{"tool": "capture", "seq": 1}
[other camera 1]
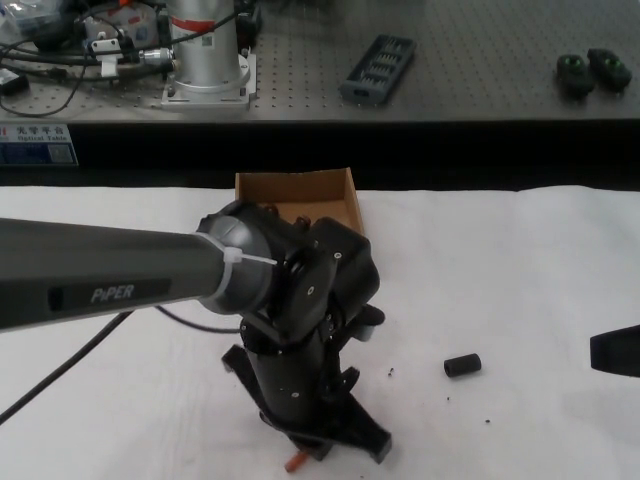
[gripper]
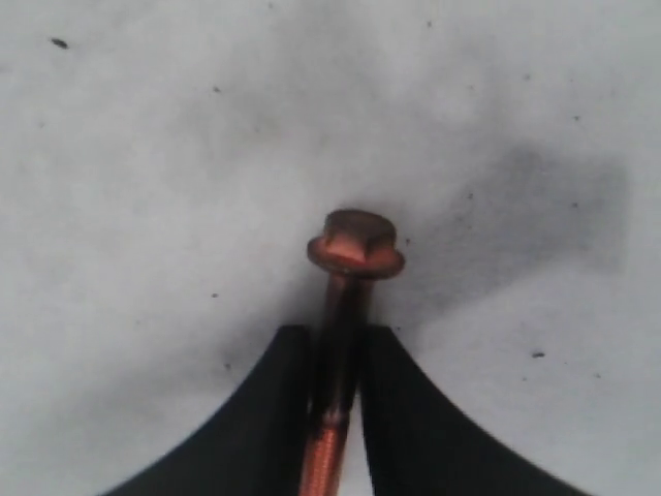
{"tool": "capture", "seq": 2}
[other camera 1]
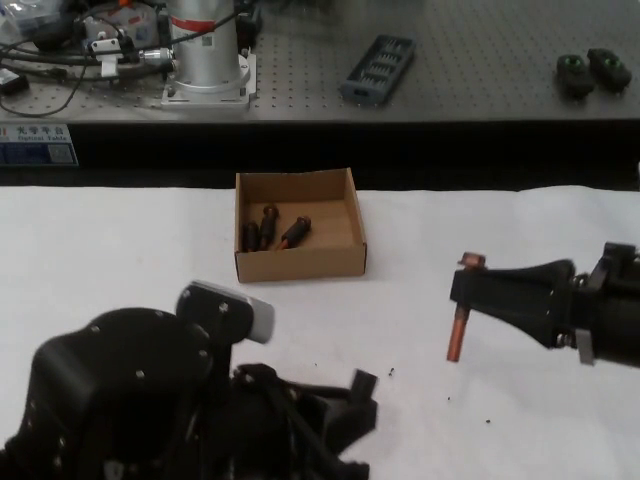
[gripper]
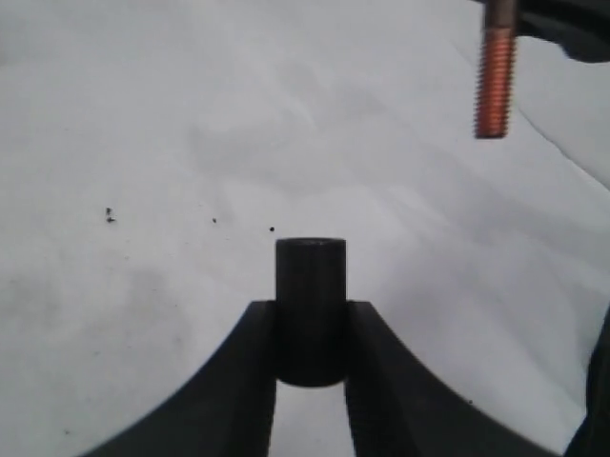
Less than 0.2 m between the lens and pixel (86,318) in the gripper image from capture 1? yes
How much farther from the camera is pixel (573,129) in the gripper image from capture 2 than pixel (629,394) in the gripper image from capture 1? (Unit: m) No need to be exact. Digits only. 0.48
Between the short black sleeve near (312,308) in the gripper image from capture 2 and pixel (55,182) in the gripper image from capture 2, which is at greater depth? pixel (55,182) in the gripper image from capture 2
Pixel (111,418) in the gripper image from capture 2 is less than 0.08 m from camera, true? no
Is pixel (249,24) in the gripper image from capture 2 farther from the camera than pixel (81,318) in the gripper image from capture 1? yes
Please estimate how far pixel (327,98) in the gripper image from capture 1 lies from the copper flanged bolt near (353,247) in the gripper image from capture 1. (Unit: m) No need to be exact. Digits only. 0.03
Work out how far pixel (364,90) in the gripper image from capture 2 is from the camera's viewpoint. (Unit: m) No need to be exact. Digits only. 0.47
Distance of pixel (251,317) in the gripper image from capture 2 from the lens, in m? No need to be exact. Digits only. 0.10
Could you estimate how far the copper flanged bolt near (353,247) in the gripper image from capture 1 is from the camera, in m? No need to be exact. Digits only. 0.10
